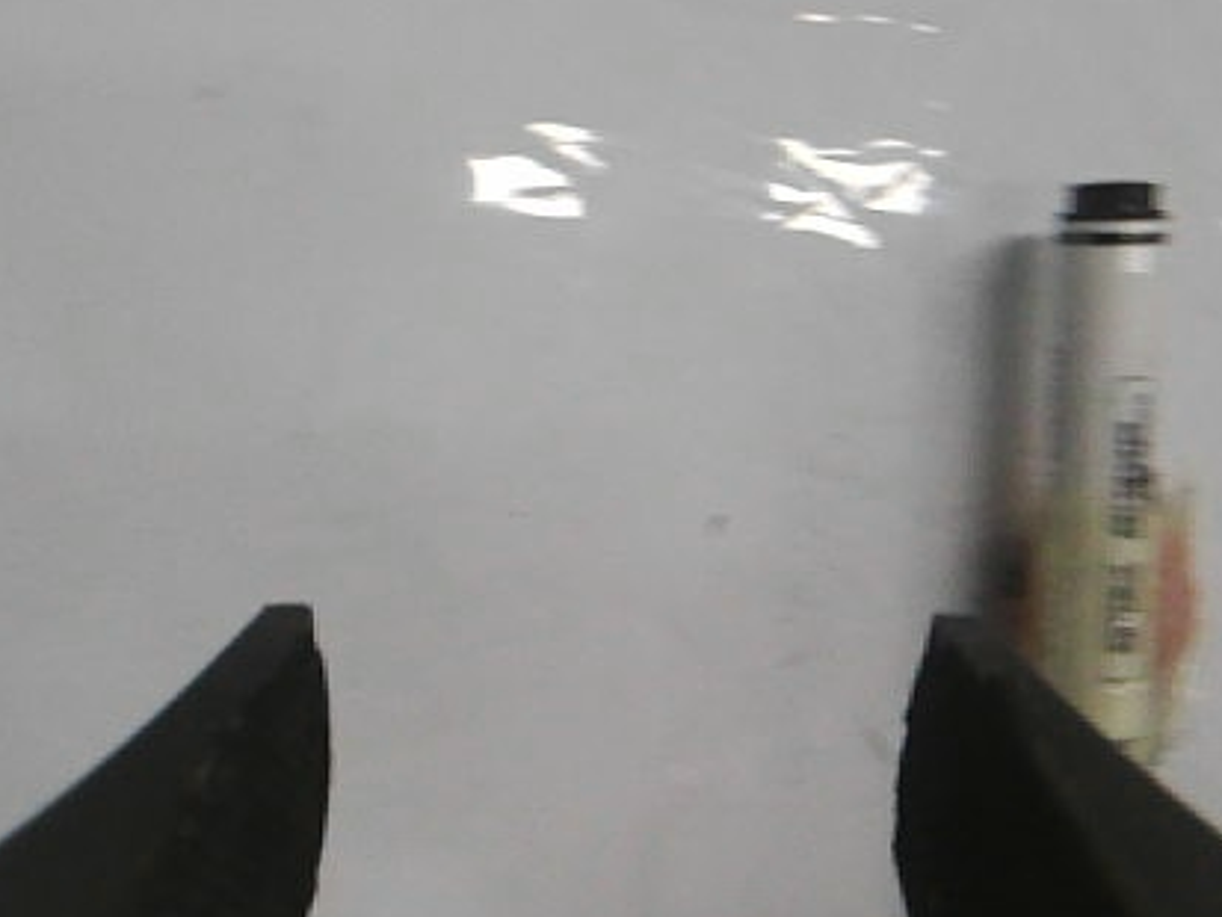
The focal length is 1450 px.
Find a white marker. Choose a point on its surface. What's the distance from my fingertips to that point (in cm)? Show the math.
Where the fingertips would meet: pixel (623, 713), depth ~ 11.6 cm
White marker: pixel (1096, 593), depth ~ 22.5 cm
Ahead = object depth - fingertip depth = 22.5 - 11.6 = 10.9 cm
Right of the fingertips ~ 7.2 cm
Down from the fingertips ~ 1.2 cm
Straight-line distance = sqrt(ahead**2 + right**2 + down**2) = sqrt(10.9**2 + 7.2**2 + 1.2**2) = 13.1 cm
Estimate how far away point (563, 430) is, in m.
0.223
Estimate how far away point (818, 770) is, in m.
0.234
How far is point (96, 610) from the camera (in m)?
0.216
